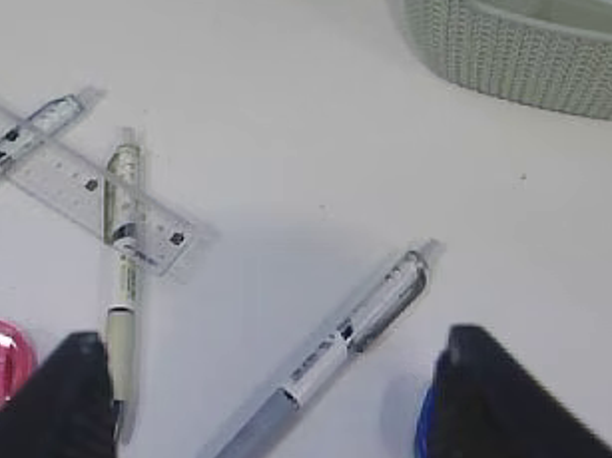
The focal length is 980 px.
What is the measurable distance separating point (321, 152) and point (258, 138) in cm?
3.2

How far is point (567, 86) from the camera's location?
17.25 inches

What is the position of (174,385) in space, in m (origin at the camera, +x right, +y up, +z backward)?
(-0.055, -0.065, -0.413)

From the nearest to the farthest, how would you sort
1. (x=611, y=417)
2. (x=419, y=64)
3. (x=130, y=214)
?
(x=611, y=417), (x=130, y=214), (x=419, y=64)

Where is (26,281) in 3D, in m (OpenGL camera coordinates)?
(-0.125, -0.023, -0.437)

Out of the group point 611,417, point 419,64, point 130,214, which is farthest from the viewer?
point 419,64

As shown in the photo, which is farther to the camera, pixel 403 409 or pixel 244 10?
pixel 244 10

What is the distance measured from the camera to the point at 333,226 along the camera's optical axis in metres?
0.444

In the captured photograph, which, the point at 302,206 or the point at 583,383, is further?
the point at 302,206

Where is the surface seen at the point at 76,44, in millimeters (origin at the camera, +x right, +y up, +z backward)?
(-118, 95, -496)

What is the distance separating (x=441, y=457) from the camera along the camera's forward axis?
0.115m

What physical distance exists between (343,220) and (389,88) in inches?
3.00

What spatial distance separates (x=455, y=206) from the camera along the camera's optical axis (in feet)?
1.467

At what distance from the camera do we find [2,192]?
458 mm

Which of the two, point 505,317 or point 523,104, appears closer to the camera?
point 505,317

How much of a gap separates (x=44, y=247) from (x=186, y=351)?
0.276 feet

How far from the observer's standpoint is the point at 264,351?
41.9cm

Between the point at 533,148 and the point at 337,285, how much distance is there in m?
0.115

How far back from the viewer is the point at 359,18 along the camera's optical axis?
49.8 cm

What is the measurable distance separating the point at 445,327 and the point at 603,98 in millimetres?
126

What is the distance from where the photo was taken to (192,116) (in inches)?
18.68

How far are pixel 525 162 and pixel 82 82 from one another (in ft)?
0.723

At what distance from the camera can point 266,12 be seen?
0.503 m
